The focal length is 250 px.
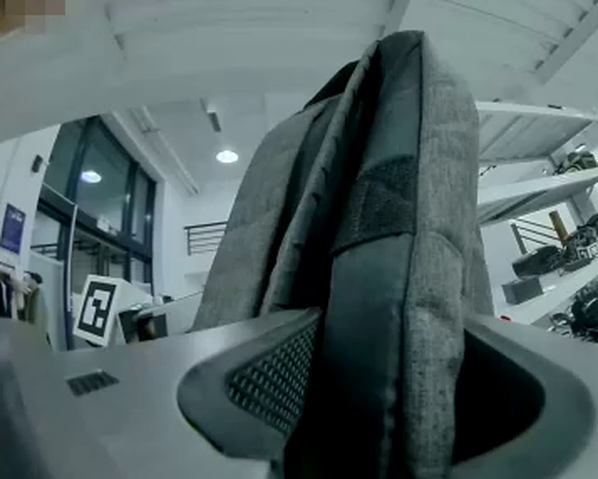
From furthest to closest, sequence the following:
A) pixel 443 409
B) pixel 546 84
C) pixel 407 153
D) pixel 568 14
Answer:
pixel 546 84, pixel 568 14, pixel 407 153, pixel 443 409

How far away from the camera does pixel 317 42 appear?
4.652ft

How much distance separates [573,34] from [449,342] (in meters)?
2.996

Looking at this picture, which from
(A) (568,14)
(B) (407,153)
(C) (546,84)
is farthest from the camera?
(C) (546,84)

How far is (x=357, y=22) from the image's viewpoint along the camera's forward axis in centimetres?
126.0

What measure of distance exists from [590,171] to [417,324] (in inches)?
59.94

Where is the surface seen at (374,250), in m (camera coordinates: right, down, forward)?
(0.028, 0.005, 0.094)

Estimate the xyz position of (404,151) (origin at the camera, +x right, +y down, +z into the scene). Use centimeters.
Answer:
(4.2, -3.6, 9.3)

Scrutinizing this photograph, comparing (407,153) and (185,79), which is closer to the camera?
(407,153)

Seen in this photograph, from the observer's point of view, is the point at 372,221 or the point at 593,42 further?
the point at 593,42

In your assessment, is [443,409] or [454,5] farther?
[454,5]

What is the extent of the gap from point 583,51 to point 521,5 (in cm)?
106.0

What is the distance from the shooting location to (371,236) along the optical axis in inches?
3.78

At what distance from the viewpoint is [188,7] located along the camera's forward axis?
1.143 m

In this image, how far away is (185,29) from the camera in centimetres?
127.2

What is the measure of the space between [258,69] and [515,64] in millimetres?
2315

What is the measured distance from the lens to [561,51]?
105.3cm

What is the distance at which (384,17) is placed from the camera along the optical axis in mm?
1201

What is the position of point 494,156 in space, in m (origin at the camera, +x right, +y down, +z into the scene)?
(1.260, -0.510, 1.255)

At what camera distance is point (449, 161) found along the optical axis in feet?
0.287

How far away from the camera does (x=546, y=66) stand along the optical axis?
4.222 feet

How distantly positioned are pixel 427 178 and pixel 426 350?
6.4 centimetres

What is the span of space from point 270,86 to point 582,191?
97.80 inches
